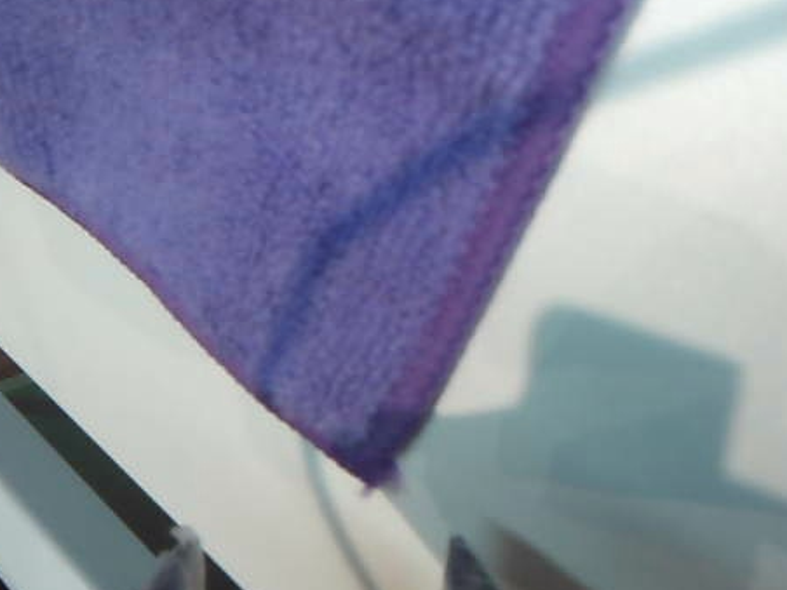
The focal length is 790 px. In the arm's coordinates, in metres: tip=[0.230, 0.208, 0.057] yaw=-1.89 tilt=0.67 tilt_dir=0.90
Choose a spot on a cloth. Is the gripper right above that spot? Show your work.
Cloth: at (289, 54)
Going straight down, the gripper lands at: (443, 450)
Gap right in the picture ≈ -0.023 m
Gap up in the picture ≈ 0.054 m
Picture right, in the arm's axes = (cos(yaw), sin(yaw)) = (cos(-1.89), sin(-1.89)) = (-0.314, -0.949)
Picture up, in the arm's axes = (-sin(yaw), cos(yaw)) = (0.949, -0.314)
Move = gap right × picture right + gap up × picture up = -0.023 × (-0.314, -0.949) + 0.054 × (0.949, -0.314) = (0.058, 0.005) m
Goal = tip + move = (0.230, 0.208) + (0.058, 0.005) = (0.288, 0.213) m
Distance to move = √(0.058² + 0.005²) = 0.058 m
Lined up (within 0.02 m)? 0.058 ≥ 0.02, so no
